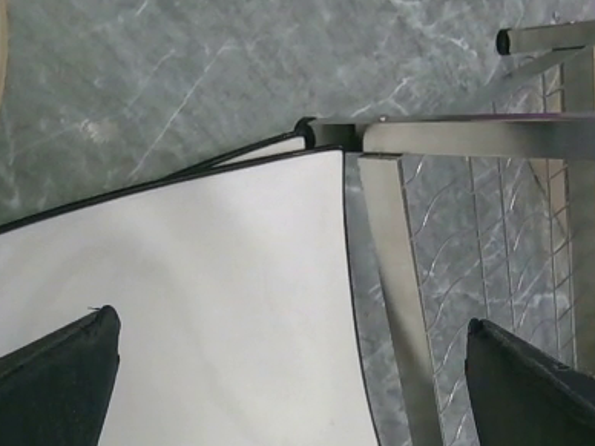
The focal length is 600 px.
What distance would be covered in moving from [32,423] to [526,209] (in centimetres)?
59.6

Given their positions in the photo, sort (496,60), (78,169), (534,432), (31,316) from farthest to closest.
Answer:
(496,60)
(78,169)
(31,316)
(534,432)

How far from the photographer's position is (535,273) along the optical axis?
657mm

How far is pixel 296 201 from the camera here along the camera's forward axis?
0.351 metres

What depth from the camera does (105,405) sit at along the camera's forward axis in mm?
141

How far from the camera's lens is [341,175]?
0.369 metres

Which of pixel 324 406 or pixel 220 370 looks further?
pixel 324 406

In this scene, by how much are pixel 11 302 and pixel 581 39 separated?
0.465 meters

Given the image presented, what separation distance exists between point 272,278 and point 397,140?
106 millimetres

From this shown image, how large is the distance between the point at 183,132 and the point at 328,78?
119 mm

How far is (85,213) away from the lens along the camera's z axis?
0.899ft

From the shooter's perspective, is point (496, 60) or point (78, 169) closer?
point (78, 169)

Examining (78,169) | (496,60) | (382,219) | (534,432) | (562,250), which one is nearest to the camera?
(534,432)

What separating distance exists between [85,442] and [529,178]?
0.576 meters

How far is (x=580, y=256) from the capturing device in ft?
1.934

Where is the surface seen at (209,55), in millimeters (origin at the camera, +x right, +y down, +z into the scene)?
(-48, -92, 338)

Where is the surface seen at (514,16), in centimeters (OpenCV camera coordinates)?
(20.1, -19.1, 55.9)

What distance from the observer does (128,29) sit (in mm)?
305

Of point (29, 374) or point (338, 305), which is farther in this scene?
point (338, 305)

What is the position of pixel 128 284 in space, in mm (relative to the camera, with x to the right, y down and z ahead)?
(-80, 29, 285)

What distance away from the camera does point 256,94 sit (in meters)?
0.364

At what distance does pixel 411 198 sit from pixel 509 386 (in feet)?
1.236

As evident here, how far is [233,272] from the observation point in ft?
1.079
